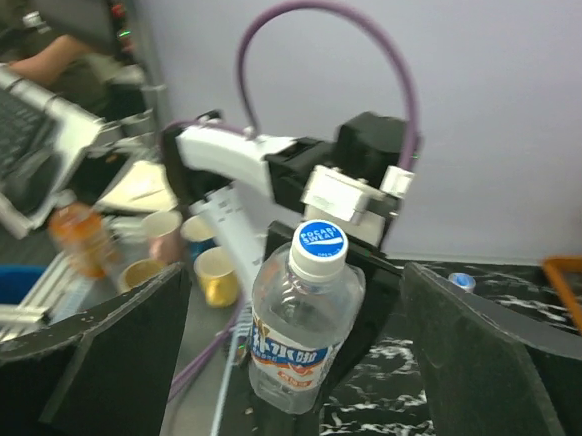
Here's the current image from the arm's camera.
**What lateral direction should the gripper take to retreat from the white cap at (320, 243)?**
left

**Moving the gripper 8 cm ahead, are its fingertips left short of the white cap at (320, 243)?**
no

